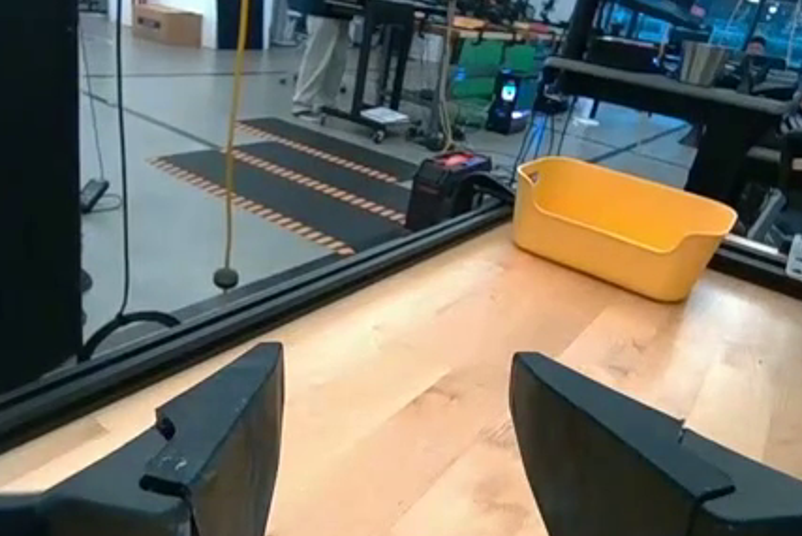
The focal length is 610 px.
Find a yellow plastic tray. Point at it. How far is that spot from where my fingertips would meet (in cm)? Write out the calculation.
Where the fingertips would meet: at (414, 379), depth ≈ 11.0 cm
Yellow plastic tray: at (581, 230), depth ≈ 59.2 cm
Ahead = object depth - fingertip depth = 59.2 - 11.0 = 48.2 cm
Right of the fingertips ≈ 20.7 cm
Down from the fingertips ≈ -6.1 cm
Total distance = √(ahead² + right² + down²) = √(48.2² + 20.7² + (-6.1)²) = 52.8 cm
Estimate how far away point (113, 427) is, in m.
0.319
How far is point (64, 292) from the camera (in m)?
1.353
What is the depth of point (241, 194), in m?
3.133
